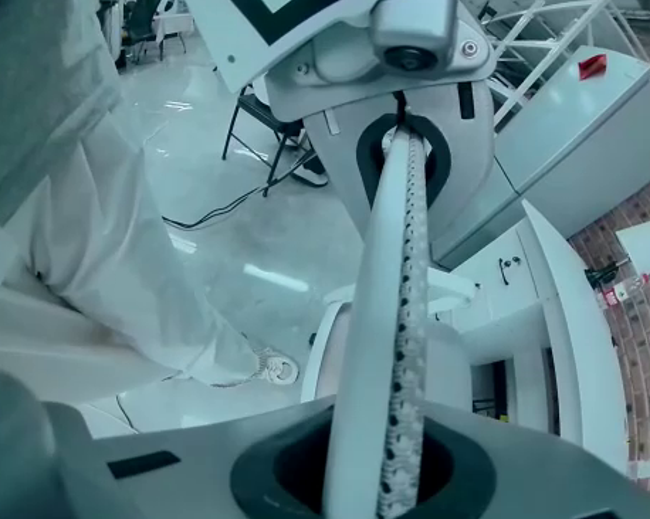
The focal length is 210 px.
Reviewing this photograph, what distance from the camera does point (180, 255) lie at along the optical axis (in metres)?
0.921

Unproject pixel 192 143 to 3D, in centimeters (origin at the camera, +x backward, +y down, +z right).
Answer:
(-132.9, -79.0, -91.7)

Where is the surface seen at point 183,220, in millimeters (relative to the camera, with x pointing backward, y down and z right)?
(-1020, -205, -708)

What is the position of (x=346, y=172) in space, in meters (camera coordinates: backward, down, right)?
(-0.117, -0.049, 0.011)

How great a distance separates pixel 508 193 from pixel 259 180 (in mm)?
1352

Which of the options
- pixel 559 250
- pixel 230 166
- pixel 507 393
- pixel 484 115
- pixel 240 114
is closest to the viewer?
pixel 484 115

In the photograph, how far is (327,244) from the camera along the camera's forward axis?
1.149 metres

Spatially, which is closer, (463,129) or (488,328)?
(463,129)

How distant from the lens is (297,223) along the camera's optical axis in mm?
1175

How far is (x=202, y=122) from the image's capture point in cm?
148.3

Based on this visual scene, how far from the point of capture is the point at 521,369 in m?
0.642

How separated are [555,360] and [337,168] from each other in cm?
65.2

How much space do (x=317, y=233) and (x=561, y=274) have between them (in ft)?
3.506

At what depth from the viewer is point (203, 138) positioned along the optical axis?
138.4 centimetres

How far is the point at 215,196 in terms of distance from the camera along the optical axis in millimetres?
1140

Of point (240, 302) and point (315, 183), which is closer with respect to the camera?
point (240, 302)

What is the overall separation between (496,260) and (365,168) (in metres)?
0.802

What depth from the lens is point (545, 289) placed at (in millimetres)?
401

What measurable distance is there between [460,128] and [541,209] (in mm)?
1208

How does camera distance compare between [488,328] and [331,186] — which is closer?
[488,328]

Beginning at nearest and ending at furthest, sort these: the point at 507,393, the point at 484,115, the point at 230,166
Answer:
1. the point at 484,115
2. the point at 507,393
3. the point at 230,166

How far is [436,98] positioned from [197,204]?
1.258m

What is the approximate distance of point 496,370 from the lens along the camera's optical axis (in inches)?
36.82
